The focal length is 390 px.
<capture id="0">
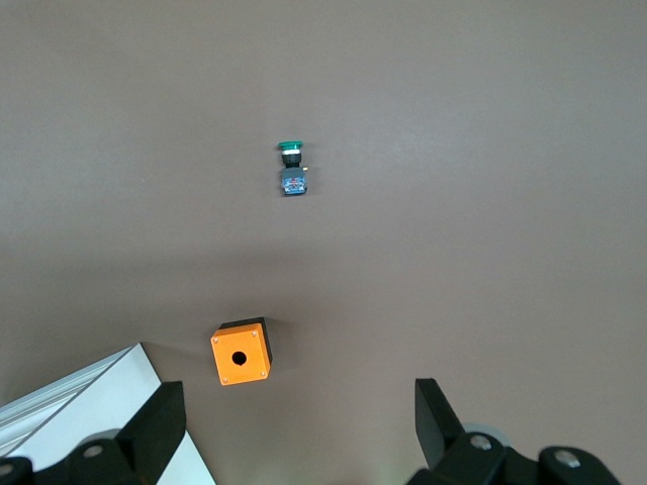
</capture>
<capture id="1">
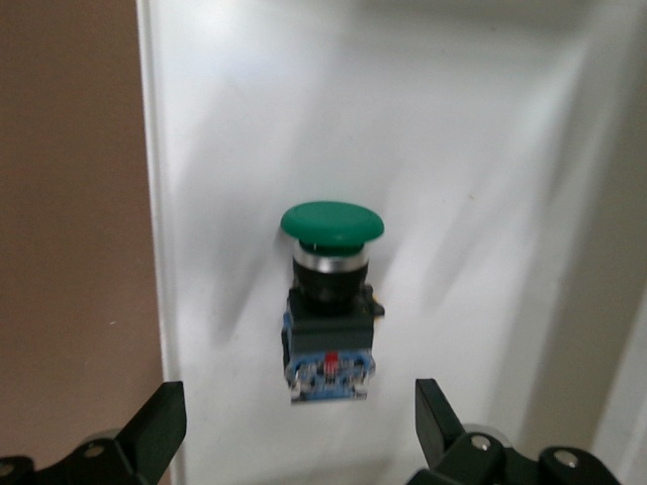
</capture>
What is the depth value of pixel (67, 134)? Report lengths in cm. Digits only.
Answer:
21.1
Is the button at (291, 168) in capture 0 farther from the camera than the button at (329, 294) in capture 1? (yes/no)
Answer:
yes
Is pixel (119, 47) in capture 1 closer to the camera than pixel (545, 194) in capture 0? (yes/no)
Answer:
yes
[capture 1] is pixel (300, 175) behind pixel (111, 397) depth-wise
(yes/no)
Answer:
no
